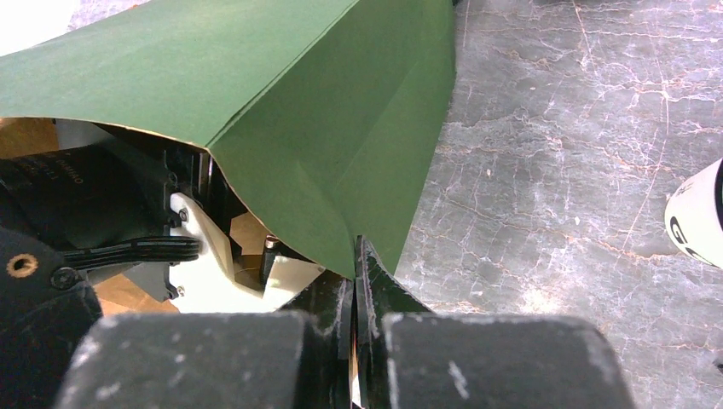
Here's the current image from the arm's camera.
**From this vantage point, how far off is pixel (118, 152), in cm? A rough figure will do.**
About 15 cm.

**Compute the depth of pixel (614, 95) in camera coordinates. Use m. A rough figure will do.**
About 0.27 m.

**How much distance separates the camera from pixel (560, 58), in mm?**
About 286 mm.

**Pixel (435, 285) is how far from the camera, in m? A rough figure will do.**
About 0.30 m.

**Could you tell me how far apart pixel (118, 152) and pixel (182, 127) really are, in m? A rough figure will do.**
About 0.09 m.

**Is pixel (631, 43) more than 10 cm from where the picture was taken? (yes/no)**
Yes.

